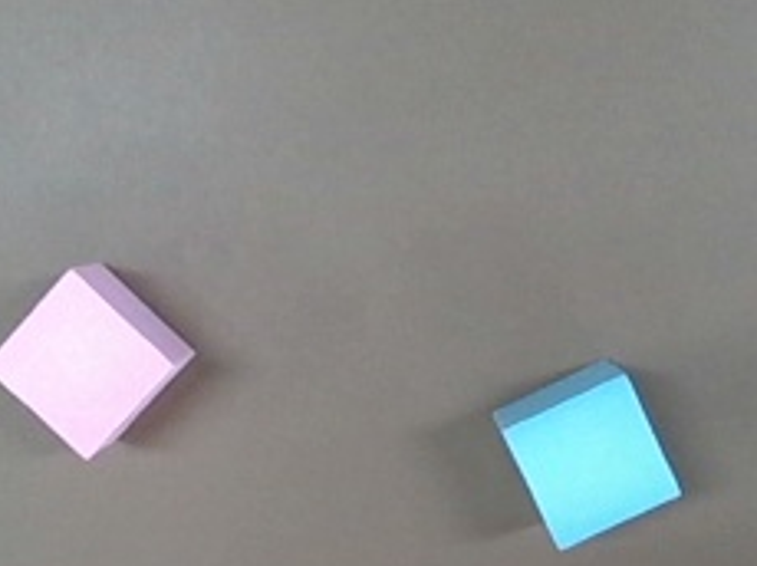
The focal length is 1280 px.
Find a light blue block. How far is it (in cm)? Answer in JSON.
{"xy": [584, 449], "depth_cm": 56.0}
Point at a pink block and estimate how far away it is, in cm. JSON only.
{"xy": [87, 363], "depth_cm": 56.6}
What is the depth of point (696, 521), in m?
0.629
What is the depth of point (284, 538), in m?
0.635
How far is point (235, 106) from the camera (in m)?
0.597
